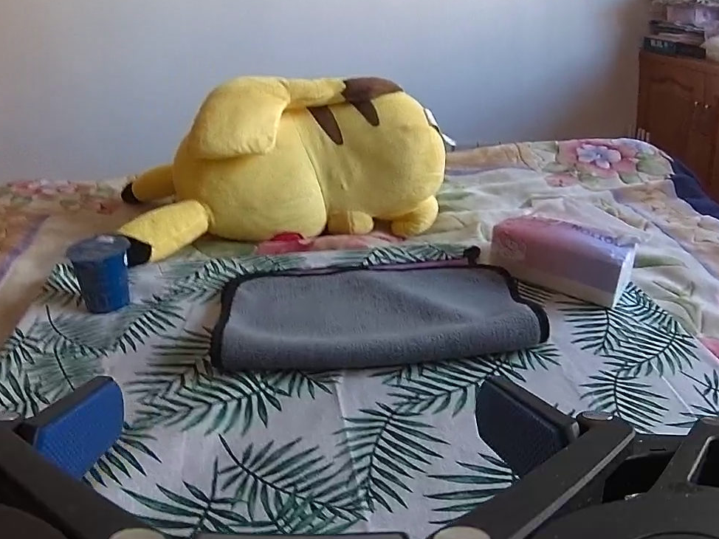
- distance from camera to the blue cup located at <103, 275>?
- 20.4 in.
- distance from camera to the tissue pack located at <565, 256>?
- 20.5 in.
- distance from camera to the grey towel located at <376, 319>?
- 19.2 in.
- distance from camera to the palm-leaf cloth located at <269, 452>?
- 14.0 in.
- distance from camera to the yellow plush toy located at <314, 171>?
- 28.6 in.
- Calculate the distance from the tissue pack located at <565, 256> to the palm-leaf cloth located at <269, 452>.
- 14.1 in.
